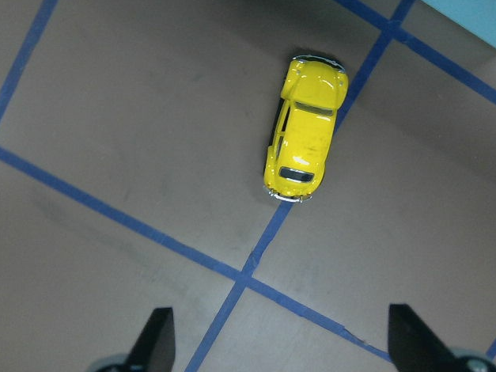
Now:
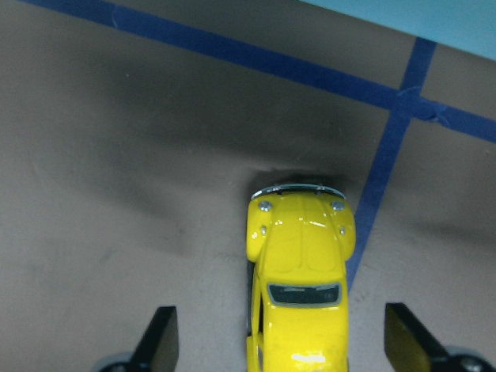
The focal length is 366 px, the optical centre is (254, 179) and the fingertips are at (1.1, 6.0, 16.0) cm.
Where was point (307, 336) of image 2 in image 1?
[311, 127]
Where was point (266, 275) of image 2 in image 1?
[294, 96]
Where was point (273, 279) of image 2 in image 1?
[298, 99]
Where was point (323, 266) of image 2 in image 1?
[326, 100]
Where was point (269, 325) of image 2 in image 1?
[292, 118]
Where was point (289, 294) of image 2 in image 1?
[305, 107]
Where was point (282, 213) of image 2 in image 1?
[309, 69]
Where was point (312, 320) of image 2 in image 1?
[315, 120]
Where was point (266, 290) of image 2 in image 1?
[293, 103]
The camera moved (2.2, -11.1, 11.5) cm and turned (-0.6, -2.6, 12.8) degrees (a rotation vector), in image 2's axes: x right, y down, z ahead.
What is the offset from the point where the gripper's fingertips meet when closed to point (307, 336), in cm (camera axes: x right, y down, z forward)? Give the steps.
Same point in image 1: (311, 127)
Lens distortion: small
With the camera's turn undone = (311, 127) rotated by (0.6, 2.6, -12.8) degrees = (315, 109)
Disparity in y = 109 - 336 = -227 px
Pixels from centre = 109 - 179 = -70 px
Depth = (focal length · move down - pixels from centre · move ahead) / disparity = (366 · (-11.1) - (-70) · 11.5) / (-227) = (-4062.6 - (-805)) / (-227) = -3257.6 / (-227) = 14.4 cm
Right of the camera = (x - centre x) · depth / focal length = (307 - 254) · 14.4 / 366 = 2.1 cm
Down from the camera = (y - centre y) · depth / focal length = (336 - 179) · 14.4 / 366 = 6.2 cm
Offset = (right, down, depth) - fingertips = (2.1, 6.2, 14.4) - (1.1, 6.0, 16.0) = (1.0, 0.2, -1.6) cm
Between the fingers? yes
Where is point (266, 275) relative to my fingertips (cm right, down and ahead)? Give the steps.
Same point in image 1: (294, 96)
Lens distortion: small
With the camera's turn undone = (294, 96) rotated by (0.6, 2.6, -12.8) degrees = (291, 83)
Disparity in y = 83 - 275 = -192 px
Pixels from centre = 83 - 179 = -96 px
Depth = (focal length · move down - pixels from centre · move ahead) / disparity = (366 · (-11.1) - (-96) · 11.5) / (-192) = (-4062.6 - (-1104)) / (-192) = -2958.6 / (-192) = 15.4 cm
Right of the camera = (x - centre x) · depth / focal length = (266 - 254) · 15.4 / 366 = 0.5 cm
Down from the camera = (y - centre y) · depth / focal length = (275 - 179) · 15.4 / 366 = 4.0 cm
Offset = (right, down, depth) - fingertips = (0.5, 4.0, 15.4) - (1.1, 6.0, 16.0) = (-0.6, -2.0, -0.6) cm
Between the fingers? no
